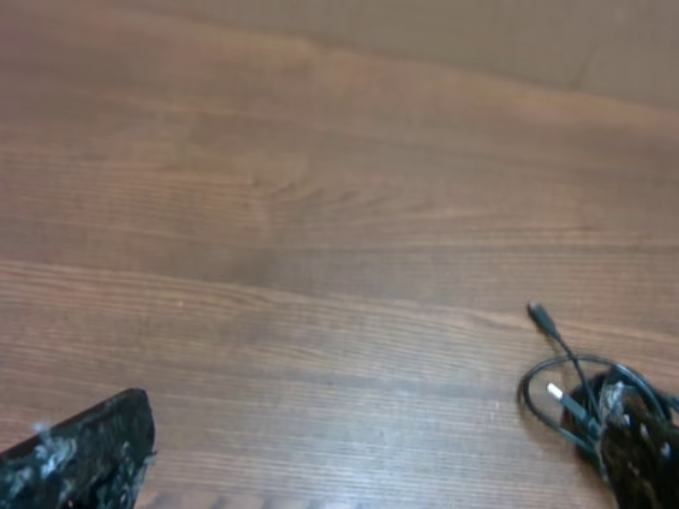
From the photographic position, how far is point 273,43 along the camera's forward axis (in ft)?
1.971

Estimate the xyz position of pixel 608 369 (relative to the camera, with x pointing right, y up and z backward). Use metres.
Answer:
(0.239, -0.102, -0.384)

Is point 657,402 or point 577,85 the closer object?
point 657,402

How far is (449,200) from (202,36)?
0.375 m

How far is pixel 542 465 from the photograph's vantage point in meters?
0.343

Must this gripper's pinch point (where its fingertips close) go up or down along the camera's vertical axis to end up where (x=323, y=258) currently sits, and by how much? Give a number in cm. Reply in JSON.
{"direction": "up", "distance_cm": 3.1}

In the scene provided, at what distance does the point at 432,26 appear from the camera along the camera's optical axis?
581mm

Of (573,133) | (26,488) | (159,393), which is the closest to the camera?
(26,488)

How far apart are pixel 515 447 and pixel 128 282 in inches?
13.52

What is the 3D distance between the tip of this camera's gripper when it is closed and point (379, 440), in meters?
0.274

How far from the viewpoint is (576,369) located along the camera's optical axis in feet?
1.269

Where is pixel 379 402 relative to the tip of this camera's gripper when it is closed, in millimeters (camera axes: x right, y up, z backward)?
(24, -83, -267)

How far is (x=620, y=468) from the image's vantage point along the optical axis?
0.277 ft

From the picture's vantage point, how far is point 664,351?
406mm

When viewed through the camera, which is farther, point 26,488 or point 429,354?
point 429,354

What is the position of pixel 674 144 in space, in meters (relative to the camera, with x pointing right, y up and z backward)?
(0.452, 0.148, -0.575)

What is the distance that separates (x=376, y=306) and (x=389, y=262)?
4.8 cm

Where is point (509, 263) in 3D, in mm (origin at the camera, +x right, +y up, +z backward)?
(171, -9, -445)

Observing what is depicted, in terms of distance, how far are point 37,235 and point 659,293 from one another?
0.590 metres

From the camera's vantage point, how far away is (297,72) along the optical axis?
1.875 feet

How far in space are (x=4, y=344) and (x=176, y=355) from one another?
0.123m

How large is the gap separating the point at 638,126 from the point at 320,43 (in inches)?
17.55

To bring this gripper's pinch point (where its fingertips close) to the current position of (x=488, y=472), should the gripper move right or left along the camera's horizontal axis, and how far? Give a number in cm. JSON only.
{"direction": "right", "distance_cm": 10.5}

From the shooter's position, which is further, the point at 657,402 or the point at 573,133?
the point at 573,133

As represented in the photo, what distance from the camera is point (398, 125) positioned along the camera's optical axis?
1.768 ft

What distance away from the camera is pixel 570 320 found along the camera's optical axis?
0.415 meters

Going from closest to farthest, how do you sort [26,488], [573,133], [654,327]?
[26,488], [654,327], [573,133]
